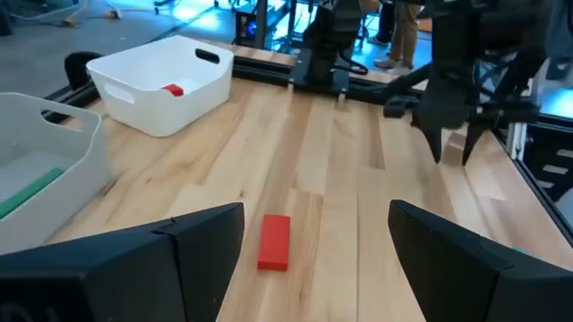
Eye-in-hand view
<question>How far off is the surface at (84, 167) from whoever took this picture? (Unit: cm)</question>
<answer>30.1 cm</answer>
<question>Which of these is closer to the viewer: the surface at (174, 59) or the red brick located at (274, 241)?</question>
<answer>the red brick located at (274, 241)</answer>
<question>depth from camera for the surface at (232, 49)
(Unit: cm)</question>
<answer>73.8 cm</answer>
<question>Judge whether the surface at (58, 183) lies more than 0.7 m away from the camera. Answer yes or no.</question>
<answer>no</answer>
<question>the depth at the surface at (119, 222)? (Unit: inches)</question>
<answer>12.3 in</answer>
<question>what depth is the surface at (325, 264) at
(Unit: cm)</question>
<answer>30.6 cm</answer>
